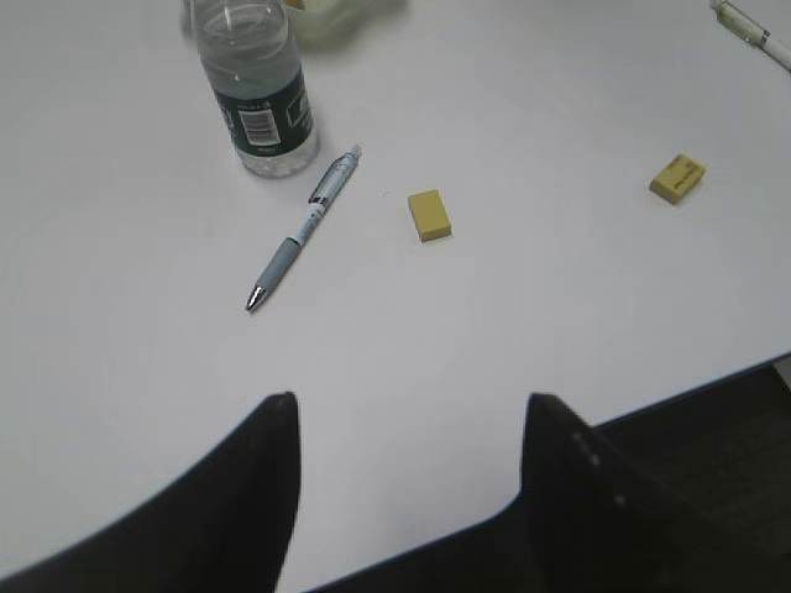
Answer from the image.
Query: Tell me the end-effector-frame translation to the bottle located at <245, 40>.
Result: The move is 3.6 in to the left, 2.9 in up and 10.8 in forward.
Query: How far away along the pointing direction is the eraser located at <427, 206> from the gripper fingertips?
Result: About 11.6 in.
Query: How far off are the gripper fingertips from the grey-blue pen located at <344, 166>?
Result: It measures 13.2 in.
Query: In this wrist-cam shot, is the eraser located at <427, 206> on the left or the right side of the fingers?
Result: The answer is right.
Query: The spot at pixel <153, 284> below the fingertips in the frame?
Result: No.
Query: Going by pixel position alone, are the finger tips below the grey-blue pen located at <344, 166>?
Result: Yes.
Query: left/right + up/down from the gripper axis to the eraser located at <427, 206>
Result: The sideways and vertical offset from the gripper's axis to the eraser located at <427, 206> is 0.7 in to the right and 1.2 in down.
